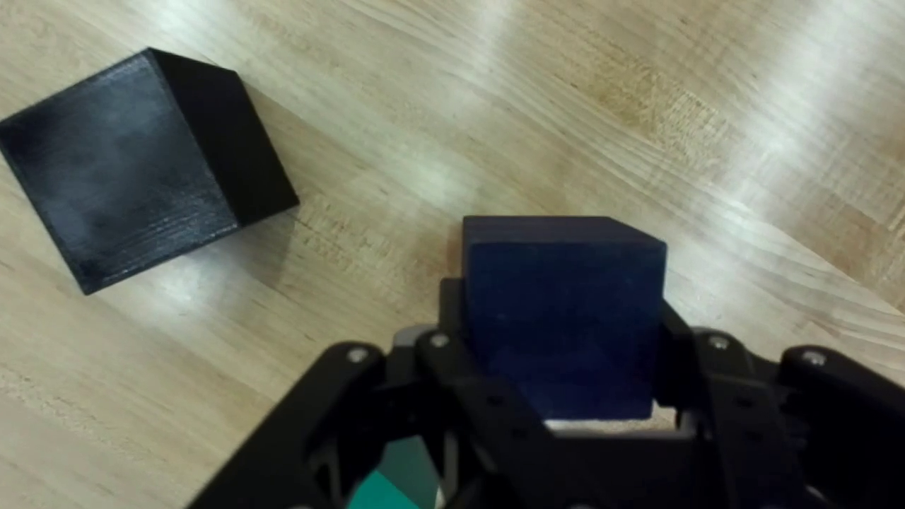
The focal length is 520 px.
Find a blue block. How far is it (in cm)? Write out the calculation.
Pixel: (566, 326)
Endpoints: (462, 317), (663, 320)
Size in pixels = √((663 - 462)² + (320 - 317)²) = 201 px
Real size ≈ 5.4 cm
Distance = focal length · real size / size in pixels = 520 · 5.4 / 201 = 14.0 cm
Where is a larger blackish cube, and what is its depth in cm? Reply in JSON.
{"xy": [119, 169], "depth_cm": 18.6}
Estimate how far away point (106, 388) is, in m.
0.284
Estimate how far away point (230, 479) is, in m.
0.081
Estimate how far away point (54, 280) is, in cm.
27.3
